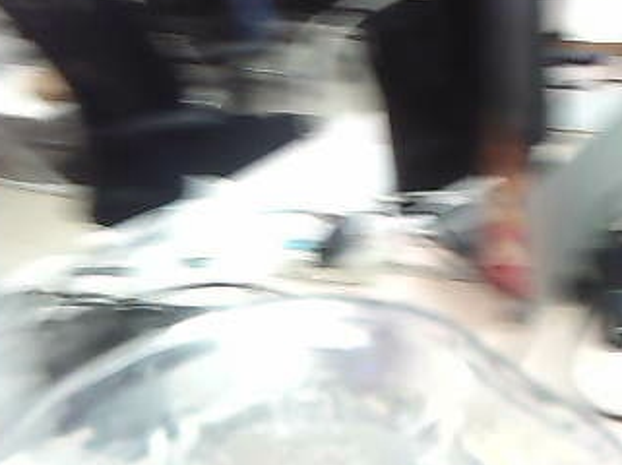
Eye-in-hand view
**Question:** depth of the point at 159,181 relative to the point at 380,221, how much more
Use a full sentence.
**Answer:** The point at 159,181 is more remote from the camera than the point at 380,221 by 69.2 centimetres.

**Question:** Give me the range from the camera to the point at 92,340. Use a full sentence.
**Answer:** The distance between the camera and the point at 92,340 comes out to 92.2 centimetres.

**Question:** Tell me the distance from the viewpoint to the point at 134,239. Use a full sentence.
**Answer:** The depth of the point at 134,239 is 125.5 centimetres.

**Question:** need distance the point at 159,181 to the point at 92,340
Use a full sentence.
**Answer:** The estimated distance from the point at 92,340 to the point at 159,181 is 93.7 centimetres.

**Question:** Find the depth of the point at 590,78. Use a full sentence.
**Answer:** The depth of the point at 590,78 is 113.5 centimetres.

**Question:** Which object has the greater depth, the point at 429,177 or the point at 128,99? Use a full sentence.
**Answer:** Looking at the point at 429,177 and the point at 128,99, the one further back is the point at 128,99.

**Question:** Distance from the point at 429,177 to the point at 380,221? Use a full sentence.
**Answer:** The 3D distance between the point at 380,221 and the point at 429,177 comes to 13.4 centimetres.

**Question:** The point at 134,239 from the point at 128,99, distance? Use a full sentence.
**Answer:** The Euclidean distance from the point at 134,239 to the point at 128,99 measures 78.6 centimetres.

